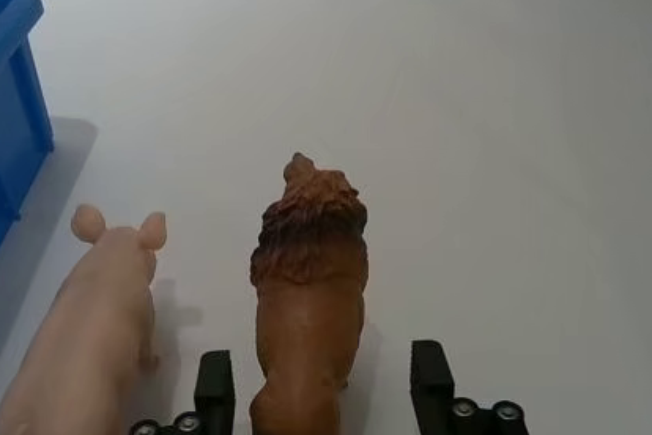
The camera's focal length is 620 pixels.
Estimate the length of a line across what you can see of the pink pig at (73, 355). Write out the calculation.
Physical span ≈ 2.8 cm
Endpoints: (32, 343), (139, 375)
Apparent span = √((139 − 32)² + (375 − 343)²) = 112 px
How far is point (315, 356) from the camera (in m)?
0.157
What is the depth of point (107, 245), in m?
0.189
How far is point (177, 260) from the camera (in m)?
0.246
